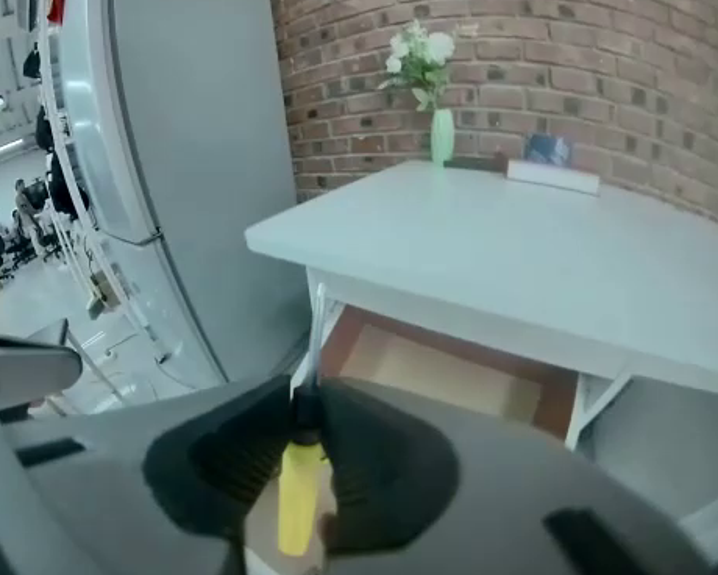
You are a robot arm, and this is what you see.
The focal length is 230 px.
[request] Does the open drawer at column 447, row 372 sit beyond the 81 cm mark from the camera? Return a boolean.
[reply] False
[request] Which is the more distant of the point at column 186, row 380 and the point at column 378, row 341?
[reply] The point at column 186, row 380.
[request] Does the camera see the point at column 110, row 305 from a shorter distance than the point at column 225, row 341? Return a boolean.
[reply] False
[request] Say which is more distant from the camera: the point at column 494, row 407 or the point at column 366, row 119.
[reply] The point at column 366, row 119.
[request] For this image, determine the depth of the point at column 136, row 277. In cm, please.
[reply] 48.2 cm.
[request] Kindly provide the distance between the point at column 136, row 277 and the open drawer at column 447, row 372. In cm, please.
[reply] 76.5 cm.
